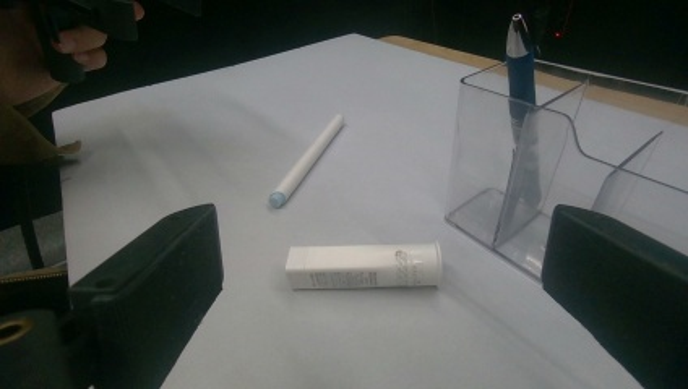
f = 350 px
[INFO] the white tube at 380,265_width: 0.023 metres
